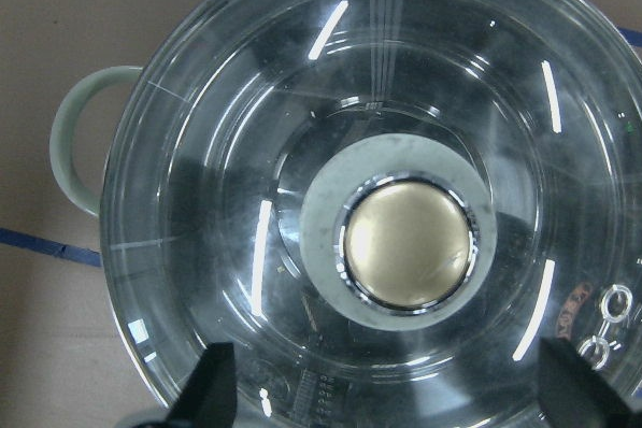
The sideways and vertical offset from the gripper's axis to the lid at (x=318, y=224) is 2.2 cm left and 3.9 cm up.
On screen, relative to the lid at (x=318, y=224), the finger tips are lower.
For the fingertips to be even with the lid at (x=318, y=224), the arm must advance 1.3 cm.
